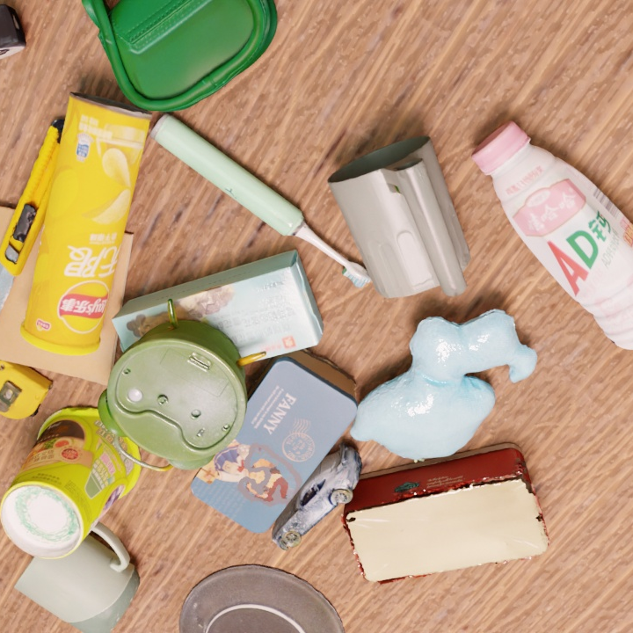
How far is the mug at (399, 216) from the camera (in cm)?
61.4
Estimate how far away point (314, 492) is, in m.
0.735
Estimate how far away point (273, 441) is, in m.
0.704
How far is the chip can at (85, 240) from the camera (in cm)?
68.6
